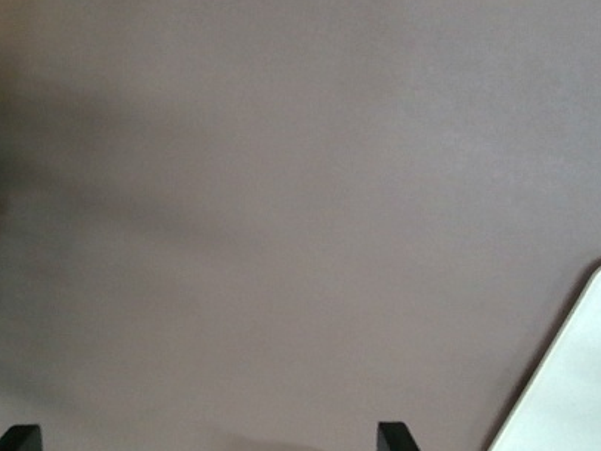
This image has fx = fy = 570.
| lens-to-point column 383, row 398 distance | 21.5 inches |
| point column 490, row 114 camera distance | 19.5 inches |
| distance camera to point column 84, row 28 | 19.1 inches |
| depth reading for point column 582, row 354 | 20.9 inches |
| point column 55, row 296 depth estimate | 21.0 inches |
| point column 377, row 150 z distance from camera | 19.8 inches |
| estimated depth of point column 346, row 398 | 21.5 inches |
